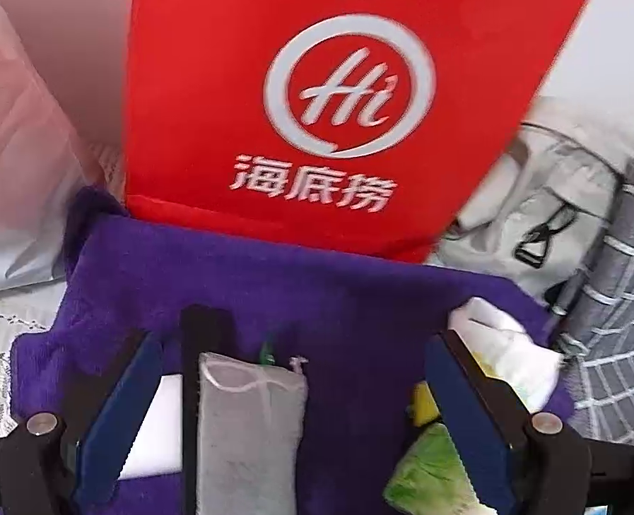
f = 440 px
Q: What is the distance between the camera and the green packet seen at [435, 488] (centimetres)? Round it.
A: Estimated at 21 centimetres.
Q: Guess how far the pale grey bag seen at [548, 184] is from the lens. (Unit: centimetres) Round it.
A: 30 centimetres from the camera.
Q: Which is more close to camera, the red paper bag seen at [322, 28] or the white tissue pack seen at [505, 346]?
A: The red paper bag is in front.
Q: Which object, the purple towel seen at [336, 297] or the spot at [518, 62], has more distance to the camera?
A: Looks like the purple towel seen at [336, 297].
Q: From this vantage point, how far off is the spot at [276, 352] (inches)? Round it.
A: Close to 11 inches.
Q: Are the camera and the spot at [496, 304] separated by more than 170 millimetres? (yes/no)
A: yes
